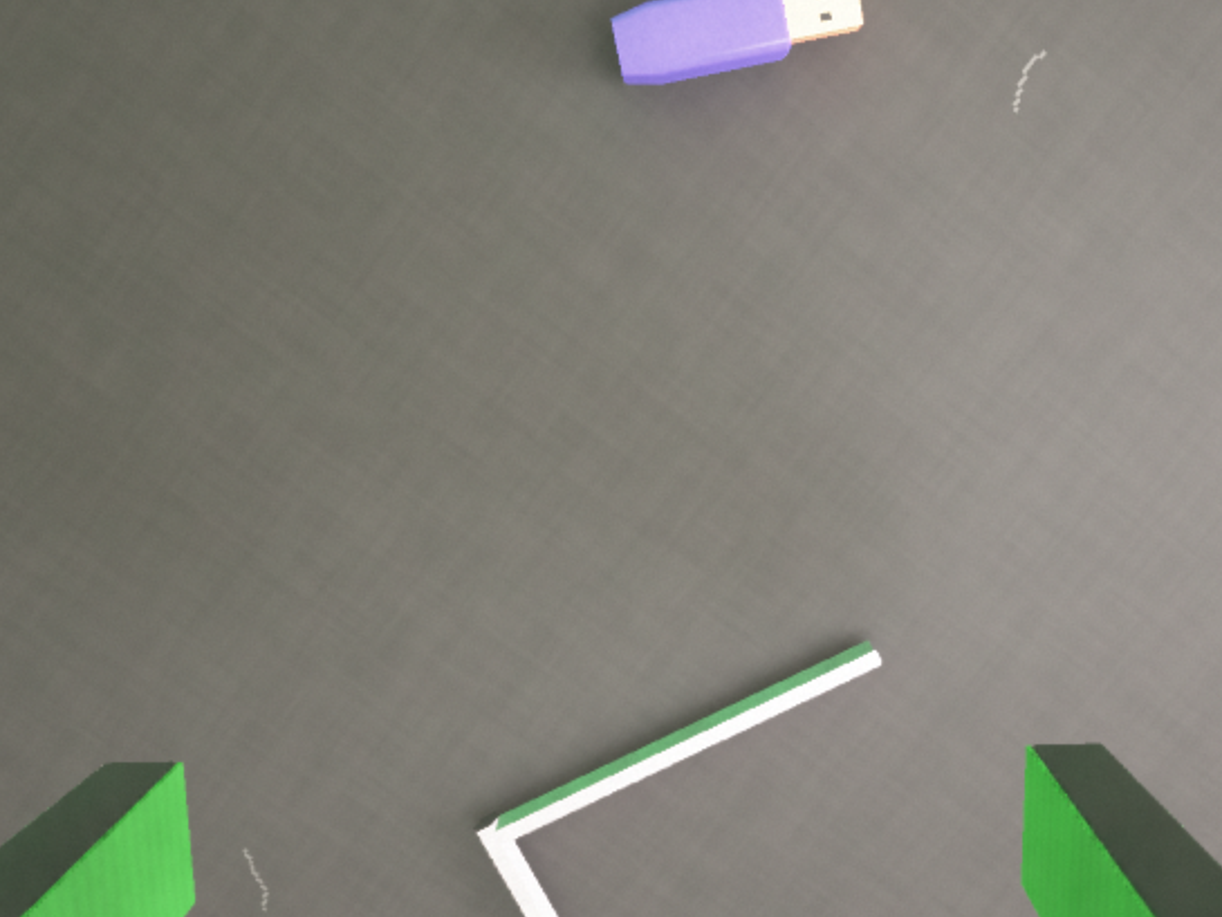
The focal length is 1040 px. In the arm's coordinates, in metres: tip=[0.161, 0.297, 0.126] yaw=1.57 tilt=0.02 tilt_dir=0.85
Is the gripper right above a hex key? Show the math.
Hex key: at (640, 767)
Spot straight below the gripper: (627, 640)
Error right in the image ≈ 0.002 m
Error up in the image ≈ -0.022 m
Image right, in the arm's axes = (cos(yaw), sin(yaw)) = (cos(1.57), sin(1.57)) = (0.001, 1.000)
Image up, in the arm's axes = (-sin(yaw), cos(yaw)) = (-1.000, 0.001)
Move = error right × image right + error up × image up = 0.002 × (0.001, 1.000) + (-0.022) × (-1.000, 0.001) = (0.022, 0.002) m
Goal = tip + move = (0.161, 0.297) + (0.022, 0.002) = (0.183, 0.299) m
Distance to move = √(0.022² + 0.002²) = 0.022 m
Lined up (within 0.02 m)? 0.022 ≥ 0.02, so no
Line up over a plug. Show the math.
Plug: at (732, 25)
Spot straight below the gripper: (627, 640)
Error right in the image ≈ 0.019 m
Error up in the image ≈ 0.103 m
Image right, in the arm's axes = (cos(yaw), sin(yaw)) = (cos(1.57), sin(1.57)) = (0.001, 1.000)
Image up, in the arm's axes = (-sin(yaw), cos(yaw)) = (-1.000, 0.001)
Move = error right × image right + error up × image up = 0.019 × (0.001, 1.000) + 0.103 × (-1.000, 0.001) = (-0.103, 0.019) m
Goal = tip + move = (0.161, 0.297) + (-0.103, 0.019) = (0.058, 0.316) m
Distance to move = √((-0.103)² + 0.019²) = 0.105 m
Already lined up (within 0.02 m)? 0.105 ≥ 0.02, so no
